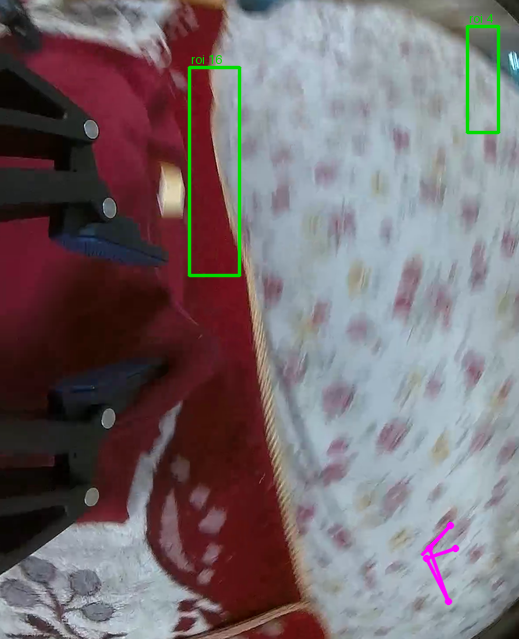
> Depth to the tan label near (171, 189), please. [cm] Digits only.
20.5
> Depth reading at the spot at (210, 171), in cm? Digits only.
29.3
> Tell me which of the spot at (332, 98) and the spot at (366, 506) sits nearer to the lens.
spot at (366, 506)
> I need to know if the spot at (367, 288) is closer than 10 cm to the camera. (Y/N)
N
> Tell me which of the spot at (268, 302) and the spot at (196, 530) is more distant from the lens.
spot at (268, 302)
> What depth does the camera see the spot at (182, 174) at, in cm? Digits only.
23.0
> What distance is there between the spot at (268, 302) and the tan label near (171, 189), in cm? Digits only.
13.6
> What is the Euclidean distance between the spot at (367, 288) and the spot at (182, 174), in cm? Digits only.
20.4
